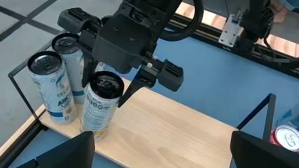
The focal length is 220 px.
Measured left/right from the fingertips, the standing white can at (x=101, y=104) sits 7.6 cm left.
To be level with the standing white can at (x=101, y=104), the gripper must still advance 23.0 cm.
